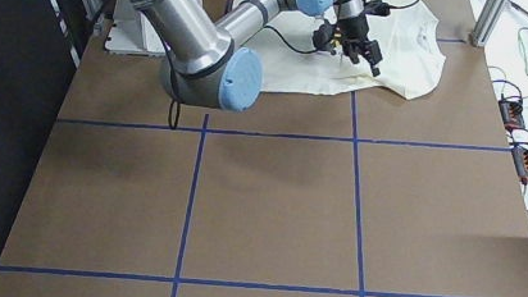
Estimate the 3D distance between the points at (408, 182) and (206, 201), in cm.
49.4
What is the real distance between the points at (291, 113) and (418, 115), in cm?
34.6
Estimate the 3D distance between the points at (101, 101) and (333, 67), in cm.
66.3
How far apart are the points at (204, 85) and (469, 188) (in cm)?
71.7
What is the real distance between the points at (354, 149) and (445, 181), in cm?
23.5
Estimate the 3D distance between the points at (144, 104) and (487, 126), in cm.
92.9
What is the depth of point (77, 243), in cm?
106.6
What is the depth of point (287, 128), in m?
1.258
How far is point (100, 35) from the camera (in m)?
1.453
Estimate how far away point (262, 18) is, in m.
1.107
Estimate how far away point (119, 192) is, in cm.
114.8
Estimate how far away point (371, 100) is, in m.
1.316
